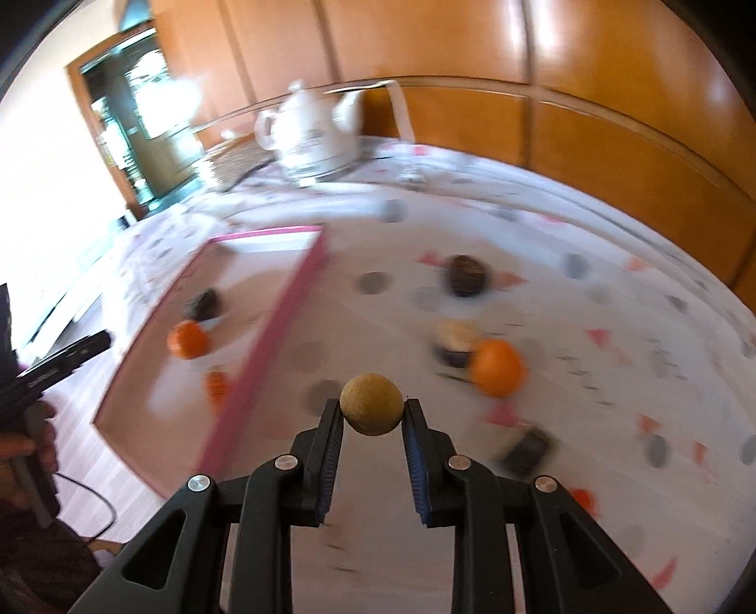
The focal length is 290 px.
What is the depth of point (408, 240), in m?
0.305
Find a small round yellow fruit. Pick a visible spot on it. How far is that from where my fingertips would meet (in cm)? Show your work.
Where the fingertips would meet: pixel (374, 409), depth ≈ 12.9 cm
Small round yellow fruit: pixel (371, 401), depth ≈ 10.5 cm
Forward = object depth - fingertip depth = 10.5 - 12.9 = -2.4 cm
Right of the fingertips ≈ -0.1 cm
Down from the fingertips ≈ -1.0 cm
Distance = √(forward² + right² + down²) = √((-2.4)² + (-0.1)² + (-1.0)²) = 2.6 cm
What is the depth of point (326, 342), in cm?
24.0
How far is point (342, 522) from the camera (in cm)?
15.3
